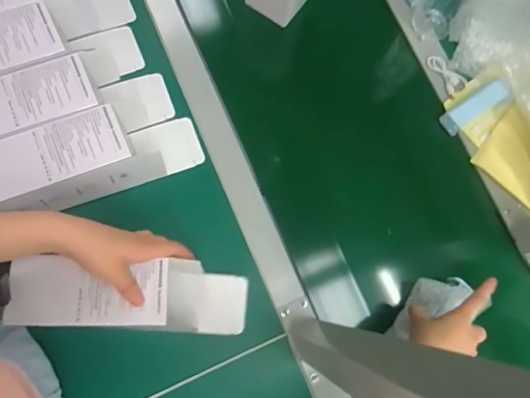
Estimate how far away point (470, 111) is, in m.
0.588
